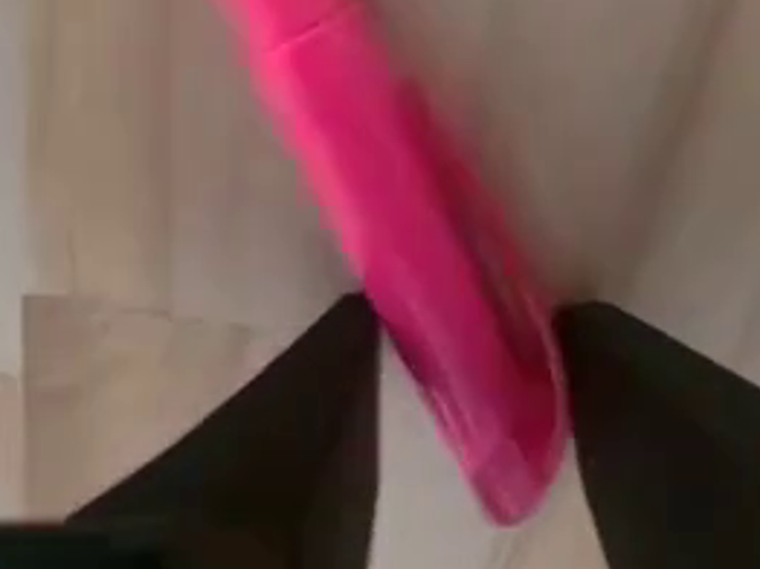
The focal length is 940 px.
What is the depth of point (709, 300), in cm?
9.6
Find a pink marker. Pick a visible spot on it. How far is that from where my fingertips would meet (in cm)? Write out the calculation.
Where the fingertips would meet: pixel (483, 344), depth ≈ 11.0 cm
Pink marker: pixel (364, 143), depth ≈ 8.2 cm
Ahead = object depth − fingertip depth = 8.2 − 11.0 = -2.8 cm
Right of the fingertips ≈ -1.3 cm
Down from the fingertips ≈ -2.2 cm
Distance = √(ahead² + right² + down²) = √((-2.8)² + (-1.3)² + (-2.2)²) = 3.8 cm
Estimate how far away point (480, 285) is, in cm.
8.9
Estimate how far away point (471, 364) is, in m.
0.09
